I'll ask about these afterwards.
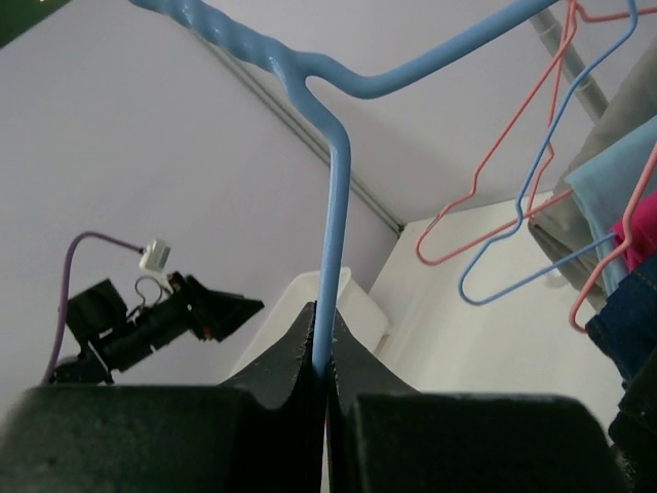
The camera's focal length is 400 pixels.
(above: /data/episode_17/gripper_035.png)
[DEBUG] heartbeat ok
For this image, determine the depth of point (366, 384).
7.7 cm or so.
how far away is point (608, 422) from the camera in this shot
Close to 45.7 cm.
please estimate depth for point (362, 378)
The depth is 7.9 cm.
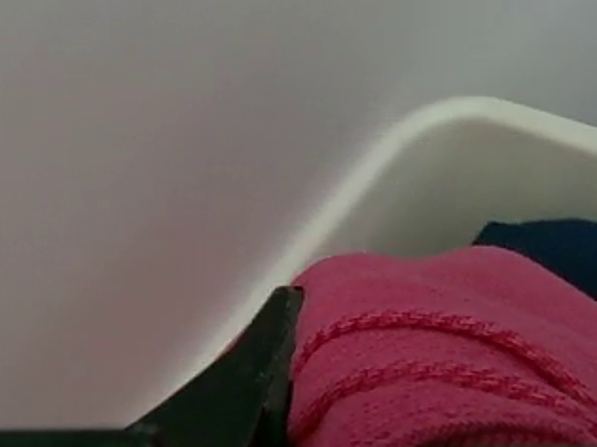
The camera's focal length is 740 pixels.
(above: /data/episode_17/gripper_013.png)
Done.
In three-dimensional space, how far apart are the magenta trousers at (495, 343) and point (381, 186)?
I'd say 23.8 cm.
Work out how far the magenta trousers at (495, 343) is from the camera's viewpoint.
9.7 cm from the camera.
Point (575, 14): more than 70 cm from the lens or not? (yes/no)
No
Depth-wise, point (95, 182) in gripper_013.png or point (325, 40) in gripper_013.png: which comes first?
Point (95, 182) in gripper_013.png is nearer.
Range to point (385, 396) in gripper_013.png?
That's 8.8 cm.
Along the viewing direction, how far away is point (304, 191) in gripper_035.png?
About 107.3 cm.
